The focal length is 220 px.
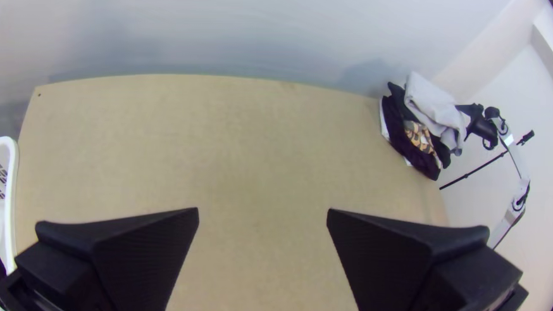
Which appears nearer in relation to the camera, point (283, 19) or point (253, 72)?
point (283, 19)

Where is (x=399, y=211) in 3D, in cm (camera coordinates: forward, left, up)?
(50.5, -33.2, -14.8)

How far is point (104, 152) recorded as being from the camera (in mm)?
260

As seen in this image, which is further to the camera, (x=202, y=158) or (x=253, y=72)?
(x=253, y=72)

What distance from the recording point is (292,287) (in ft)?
0.988

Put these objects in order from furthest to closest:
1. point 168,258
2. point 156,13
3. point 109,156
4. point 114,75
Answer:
point 114,75 > point 156,13 > point 109,156 > point 168,258

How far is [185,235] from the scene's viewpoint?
0.086 m

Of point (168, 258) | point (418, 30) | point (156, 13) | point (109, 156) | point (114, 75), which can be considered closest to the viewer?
point (168, 258)

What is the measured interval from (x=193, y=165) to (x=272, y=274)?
20.8cm

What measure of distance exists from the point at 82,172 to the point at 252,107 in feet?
1.106

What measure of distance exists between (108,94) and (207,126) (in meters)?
0.205

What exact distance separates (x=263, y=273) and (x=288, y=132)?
0.273 metres

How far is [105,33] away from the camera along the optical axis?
12.51 inches

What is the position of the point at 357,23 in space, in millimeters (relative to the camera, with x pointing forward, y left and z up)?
(528, -244, 386)

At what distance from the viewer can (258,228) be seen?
12.76 inches

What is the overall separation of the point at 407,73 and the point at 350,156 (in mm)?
651

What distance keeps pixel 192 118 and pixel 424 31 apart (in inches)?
33.16

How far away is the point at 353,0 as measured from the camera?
44.9 centimetres

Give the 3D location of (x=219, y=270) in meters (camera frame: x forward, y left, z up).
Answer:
(0.269, 0.078, -0.161)

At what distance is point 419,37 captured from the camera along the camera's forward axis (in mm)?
609

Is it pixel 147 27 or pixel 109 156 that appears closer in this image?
pixel 109 156

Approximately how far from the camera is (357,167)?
1.625ft

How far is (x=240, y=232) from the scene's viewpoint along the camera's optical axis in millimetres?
308
